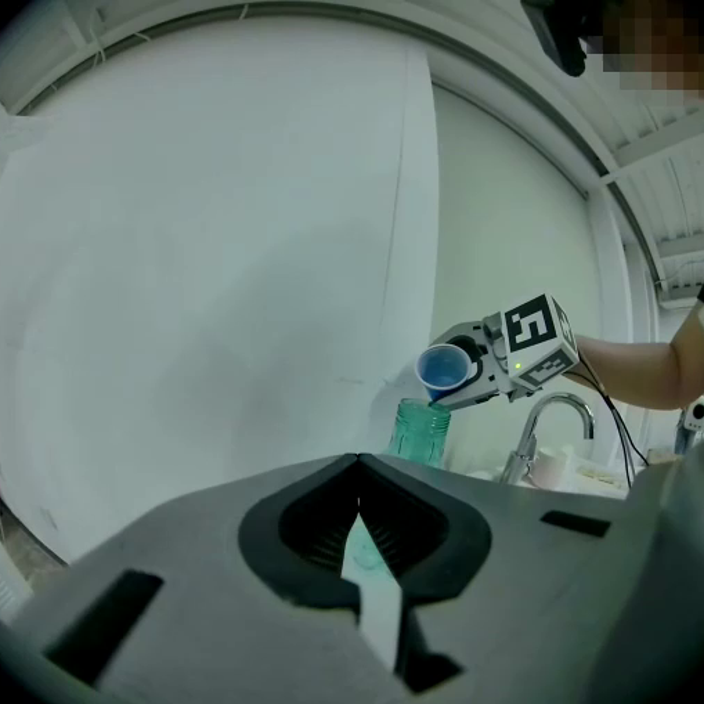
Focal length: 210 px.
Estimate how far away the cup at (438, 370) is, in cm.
29.9
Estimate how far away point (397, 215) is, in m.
0.354
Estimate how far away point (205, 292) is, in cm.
28.9
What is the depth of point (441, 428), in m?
0.231
